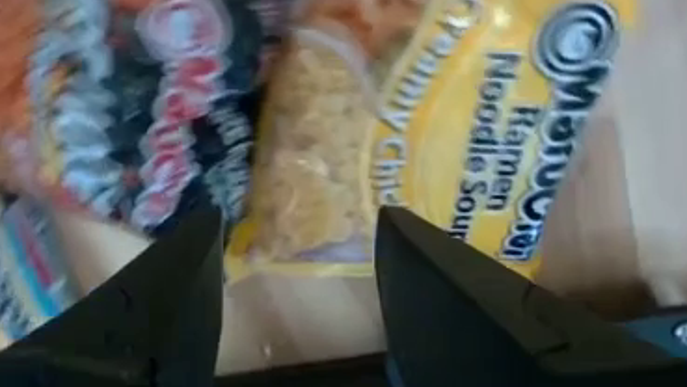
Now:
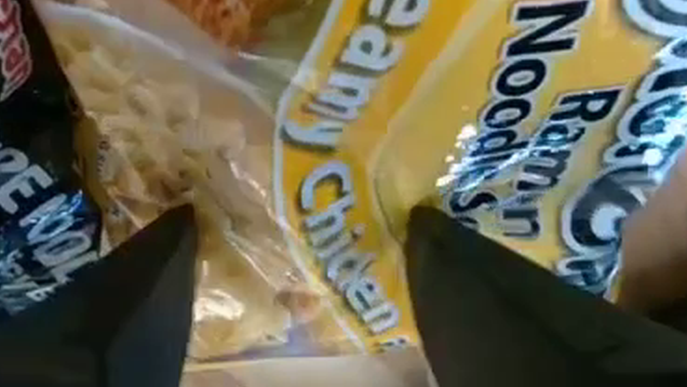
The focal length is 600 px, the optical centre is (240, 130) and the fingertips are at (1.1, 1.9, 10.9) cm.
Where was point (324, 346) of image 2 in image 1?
[366, 256]
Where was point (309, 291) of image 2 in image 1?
[364, 212]
